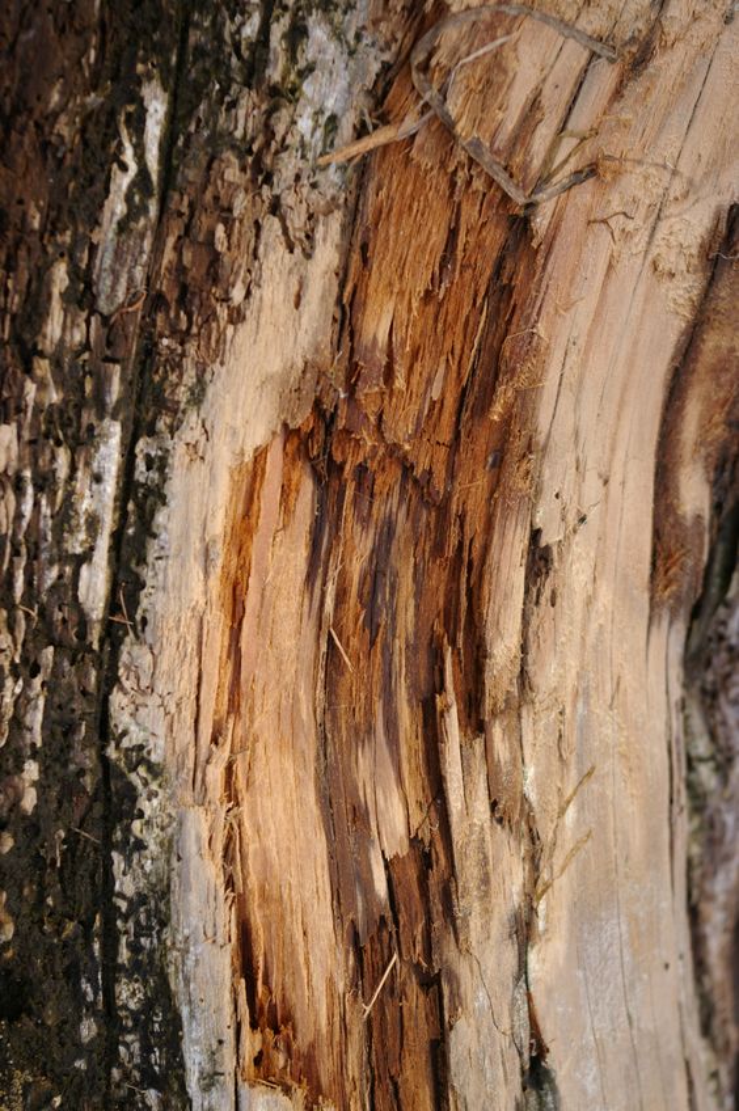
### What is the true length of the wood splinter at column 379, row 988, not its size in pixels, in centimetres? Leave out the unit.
2.4

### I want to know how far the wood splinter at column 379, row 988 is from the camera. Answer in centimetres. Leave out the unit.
40.2

